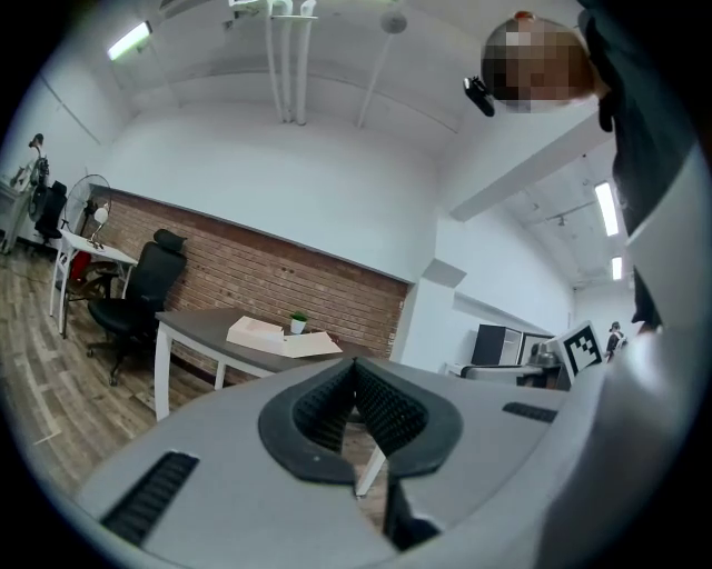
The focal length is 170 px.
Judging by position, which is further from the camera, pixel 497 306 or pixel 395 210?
pixel 497 306

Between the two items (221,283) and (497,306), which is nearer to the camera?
(221,283)

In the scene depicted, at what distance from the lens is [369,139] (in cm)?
161.9

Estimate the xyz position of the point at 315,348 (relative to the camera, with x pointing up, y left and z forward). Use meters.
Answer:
(-0.343, 0.197, 0.795)

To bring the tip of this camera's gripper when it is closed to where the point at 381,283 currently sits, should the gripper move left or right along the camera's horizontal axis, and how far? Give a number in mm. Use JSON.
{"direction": "right", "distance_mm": 239}

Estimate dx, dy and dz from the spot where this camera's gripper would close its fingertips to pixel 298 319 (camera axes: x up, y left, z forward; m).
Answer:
(-0.234, 0.417, 1.064)

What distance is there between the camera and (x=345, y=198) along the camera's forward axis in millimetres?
1442

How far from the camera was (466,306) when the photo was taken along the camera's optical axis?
5.507 ft

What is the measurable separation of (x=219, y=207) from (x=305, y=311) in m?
1.22

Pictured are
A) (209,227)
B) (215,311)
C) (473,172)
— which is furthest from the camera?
(209,227)

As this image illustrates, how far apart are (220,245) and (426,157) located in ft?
8.34

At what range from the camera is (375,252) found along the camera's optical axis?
1.44 meters

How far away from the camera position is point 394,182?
159.0 centimetres

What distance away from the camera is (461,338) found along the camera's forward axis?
1615mm

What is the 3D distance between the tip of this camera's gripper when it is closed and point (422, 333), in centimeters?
144.3

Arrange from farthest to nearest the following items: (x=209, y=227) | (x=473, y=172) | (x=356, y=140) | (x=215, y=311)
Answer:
(x=356, y=140) → (x=209, y=227) → (x=473, y=172) → (x=215, y=311)

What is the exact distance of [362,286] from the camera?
1.52 metres

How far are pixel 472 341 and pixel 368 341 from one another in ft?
4.12

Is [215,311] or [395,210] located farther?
[395,210]

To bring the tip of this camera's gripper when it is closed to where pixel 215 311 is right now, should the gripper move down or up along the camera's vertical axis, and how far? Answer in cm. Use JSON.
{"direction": "down", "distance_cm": 15.2}

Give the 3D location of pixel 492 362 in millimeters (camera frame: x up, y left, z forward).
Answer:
(-851, -1413, 1335)

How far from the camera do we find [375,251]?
143.7 centimetres

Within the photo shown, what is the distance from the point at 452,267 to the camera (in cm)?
135.0

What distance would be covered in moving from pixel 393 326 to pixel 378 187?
53.93 inches

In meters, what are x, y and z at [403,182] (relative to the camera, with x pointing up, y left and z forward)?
(1.049, -0.521, 1.616)

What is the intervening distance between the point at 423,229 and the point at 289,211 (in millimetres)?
1269

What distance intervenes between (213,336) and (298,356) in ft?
1.27
